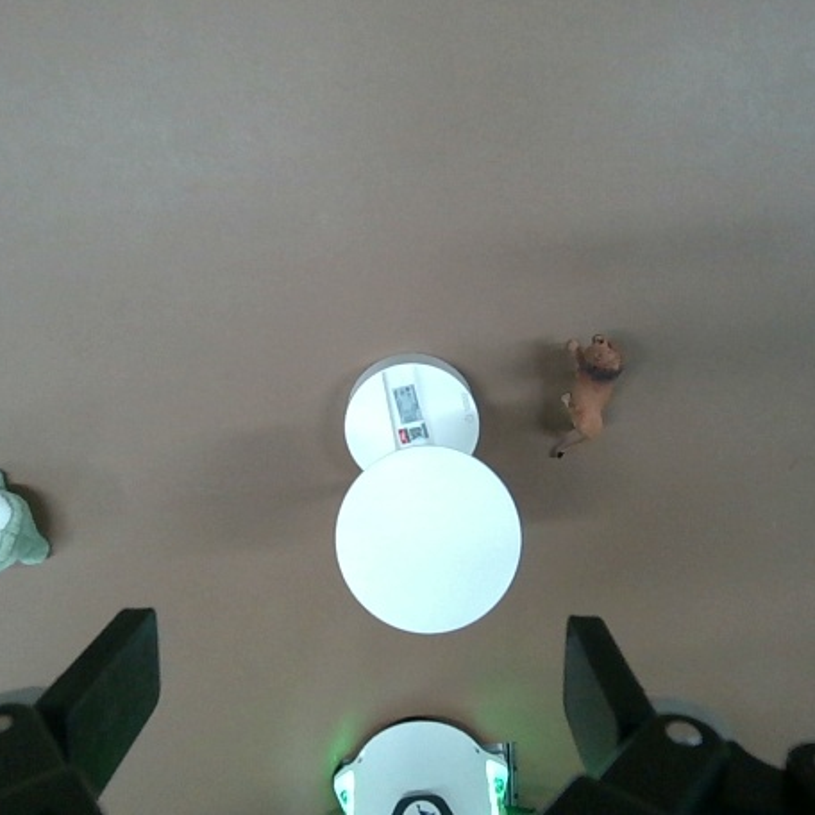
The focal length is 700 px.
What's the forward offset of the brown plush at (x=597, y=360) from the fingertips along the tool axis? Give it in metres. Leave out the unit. 0.395
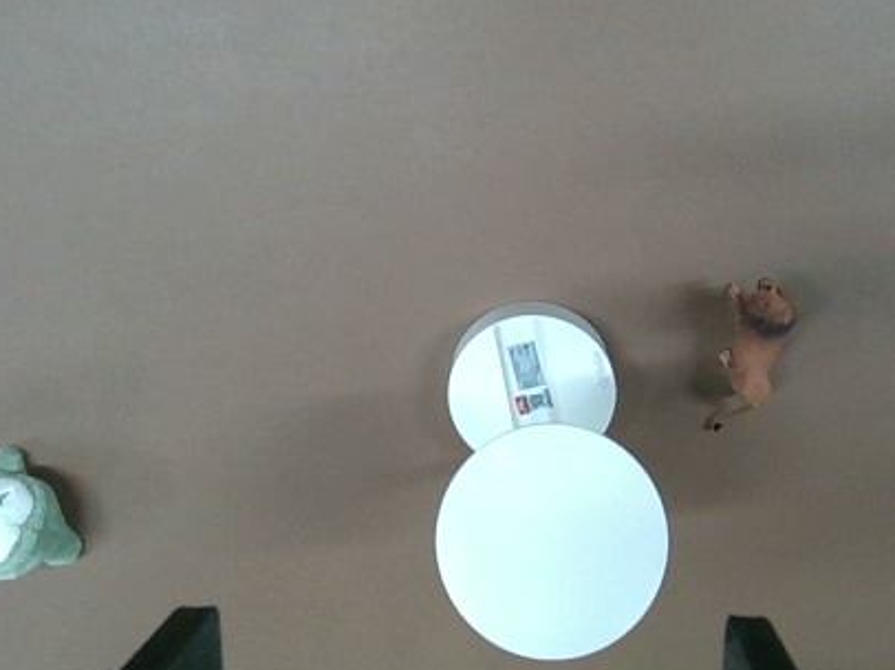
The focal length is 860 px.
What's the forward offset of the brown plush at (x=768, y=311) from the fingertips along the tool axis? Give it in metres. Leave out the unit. 0.385
